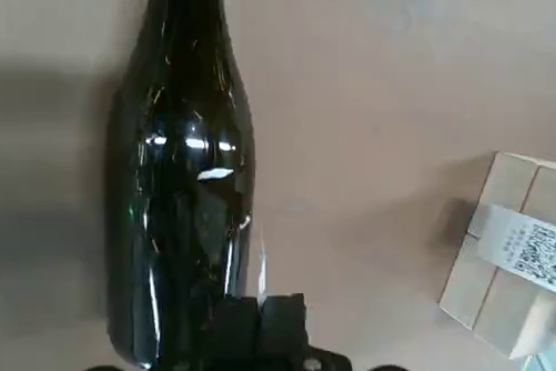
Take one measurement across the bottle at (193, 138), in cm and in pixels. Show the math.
Actual size: about 7.5 cm
Opposite edges: (108, 138), (252, 138)
Size in pixels = 252 - 108 = 144 px
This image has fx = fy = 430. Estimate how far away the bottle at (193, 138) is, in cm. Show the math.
Depth = focal length * actual size / size in pixels = 430 * 7.5 / 144 = 22.4 cm
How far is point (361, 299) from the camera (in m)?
0.44
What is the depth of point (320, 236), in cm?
38.1
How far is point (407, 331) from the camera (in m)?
0.51
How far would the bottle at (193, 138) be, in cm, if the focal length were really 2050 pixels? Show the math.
Depth = focal length * actual size / size in pixels = 2050 * 7.5 / 144 = 106.8 cm
